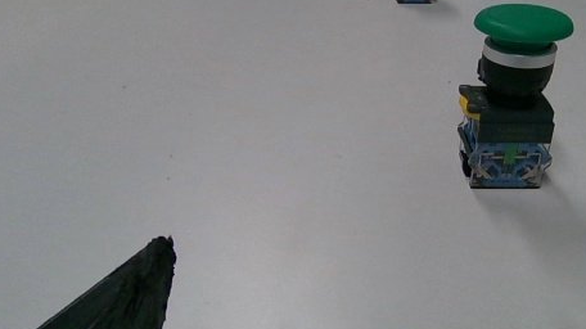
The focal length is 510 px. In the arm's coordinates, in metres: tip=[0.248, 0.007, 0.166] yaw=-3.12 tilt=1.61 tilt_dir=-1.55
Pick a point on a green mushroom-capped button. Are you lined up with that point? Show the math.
Green mushroom-capped button: at (514, 99)
Where the gripper would land if it went straight down: below the image
Offset right in the image: about 0.068 m
Offset up in the image: about 0.124 m
Image right, in the arm's axes = (cos(yaw), sin(yaw)) = (cos(-3.12), sin(-3.12)) = (-1.000, -0.022)
Image up, in the arm's axes = (-sin(yaw), cos(yaw)) = (0.022, -1.000)
Move = offset right * image right + offset up * image up = 0.068 * (-1.000, -0.022) + 0.124 * (0.022, -1.000) = (-0.065, -0.125) m
Target = tip + move = (0.248, 0.007) + (-0.065, -0.125) = (0.183, -0.118) m
Length of the move = sqrt((-0.065)^2 + (-0.125)^2) = 0.141 m
Lined up (within 0.02 m)? 0.141 >= 0.02, so no
